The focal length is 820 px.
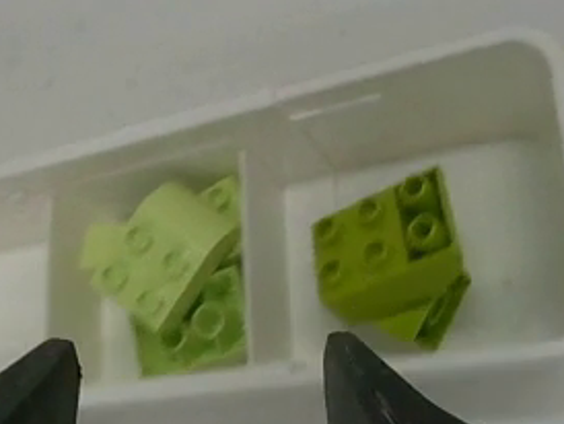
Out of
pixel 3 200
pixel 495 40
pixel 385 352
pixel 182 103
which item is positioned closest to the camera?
pixel 495 40

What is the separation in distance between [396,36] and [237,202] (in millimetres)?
95

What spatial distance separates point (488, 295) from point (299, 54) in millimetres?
132

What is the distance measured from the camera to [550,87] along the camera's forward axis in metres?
0.243

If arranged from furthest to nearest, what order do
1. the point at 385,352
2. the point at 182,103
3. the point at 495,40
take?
the point at 182,103 → the point at 385,352 → the point at 495,40

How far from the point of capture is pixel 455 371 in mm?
280

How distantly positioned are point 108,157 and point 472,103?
0.131 metres

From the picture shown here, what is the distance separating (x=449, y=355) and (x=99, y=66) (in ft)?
0.790

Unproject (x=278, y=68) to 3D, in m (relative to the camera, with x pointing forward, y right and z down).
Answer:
(0.351, -0.002, -0.061)

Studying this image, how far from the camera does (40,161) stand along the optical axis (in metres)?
0.307

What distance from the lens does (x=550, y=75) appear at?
0.241 metres

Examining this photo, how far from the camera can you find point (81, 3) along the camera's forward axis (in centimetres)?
41.2

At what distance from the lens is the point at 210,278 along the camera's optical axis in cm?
29.2

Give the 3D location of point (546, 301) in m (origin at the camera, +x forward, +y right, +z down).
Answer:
(0.275, 0.088, 0.030)

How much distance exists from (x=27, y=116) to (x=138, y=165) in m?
0.124

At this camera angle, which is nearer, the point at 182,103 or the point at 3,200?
the point at 3,200

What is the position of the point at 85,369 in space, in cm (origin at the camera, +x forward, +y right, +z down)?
(32.0, -7.9, 6.3)

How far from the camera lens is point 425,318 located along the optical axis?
0.263 metres

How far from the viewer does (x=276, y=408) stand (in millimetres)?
303

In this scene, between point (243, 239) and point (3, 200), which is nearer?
point (243, 239)

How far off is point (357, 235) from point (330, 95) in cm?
4.7

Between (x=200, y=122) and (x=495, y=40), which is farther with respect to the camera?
(x=200, y=122)

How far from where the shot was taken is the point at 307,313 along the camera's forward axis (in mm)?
304
